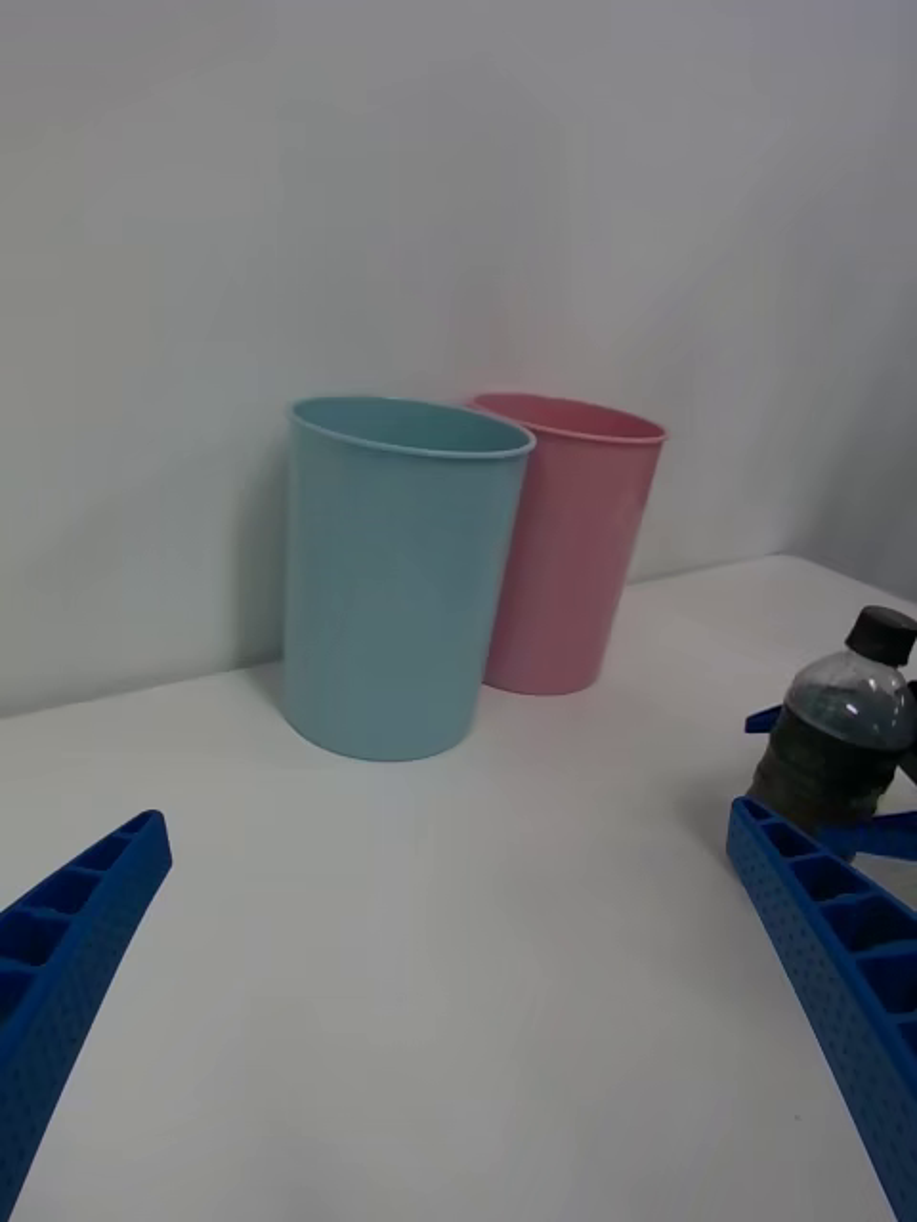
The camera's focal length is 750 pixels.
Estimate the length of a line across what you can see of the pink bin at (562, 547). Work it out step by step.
Physical size ≈ 24.9 cm
Opposite edges: (566, 400), (566, 694)
Size in pixels = 694 − 400 = 294 px
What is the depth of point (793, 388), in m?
0.918
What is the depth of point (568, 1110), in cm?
30.6
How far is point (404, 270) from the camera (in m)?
0.522
